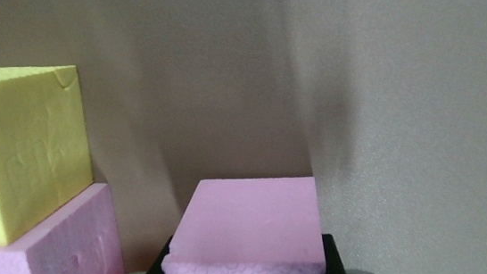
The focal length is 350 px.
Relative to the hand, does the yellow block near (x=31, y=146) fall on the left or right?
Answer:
left
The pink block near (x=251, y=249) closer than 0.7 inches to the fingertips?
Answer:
no
